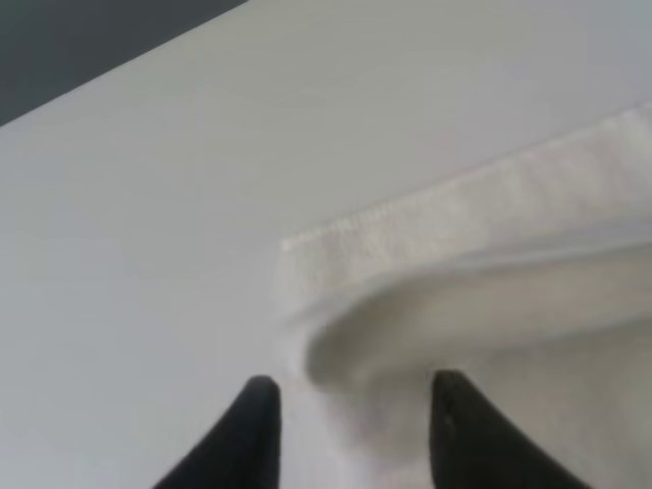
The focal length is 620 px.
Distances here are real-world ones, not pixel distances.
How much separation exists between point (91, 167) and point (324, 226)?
120mm

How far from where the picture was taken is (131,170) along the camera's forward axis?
295 millimetres

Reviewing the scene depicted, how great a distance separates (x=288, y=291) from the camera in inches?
10.06

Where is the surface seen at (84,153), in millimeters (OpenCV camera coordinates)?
(-116, -43, 302)

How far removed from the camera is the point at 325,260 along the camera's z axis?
25.5 centimetres

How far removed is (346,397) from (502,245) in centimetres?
8.1

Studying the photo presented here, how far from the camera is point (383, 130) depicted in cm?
28.5

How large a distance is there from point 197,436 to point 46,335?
0.08 metres

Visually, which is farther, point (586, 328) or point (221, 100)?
point (221, 100)

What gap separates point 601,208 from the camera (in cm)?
22.6

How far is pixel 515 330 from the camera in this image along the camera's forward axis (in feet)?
0.72

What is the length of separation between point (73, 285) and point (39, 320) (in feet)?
0.07

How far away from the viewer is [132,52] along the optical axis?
0.33 meters

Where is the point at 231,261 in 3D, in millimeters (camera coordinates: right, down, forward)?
(-40, 9, 269)

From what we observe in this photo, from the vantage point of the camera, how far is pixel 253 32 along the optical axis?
32.1cm

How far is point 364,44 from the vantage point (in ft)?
1.02

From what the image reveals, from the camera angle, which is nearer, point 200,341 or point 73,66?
point 200,341

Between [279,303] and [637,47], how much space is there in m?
0.20

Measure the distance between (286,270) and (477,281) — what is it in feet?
0.26

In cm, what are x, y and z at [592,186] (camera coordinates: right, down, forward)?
(9.9, -2.0, 23.1)

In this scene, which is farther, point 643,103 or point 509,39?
point 509,39
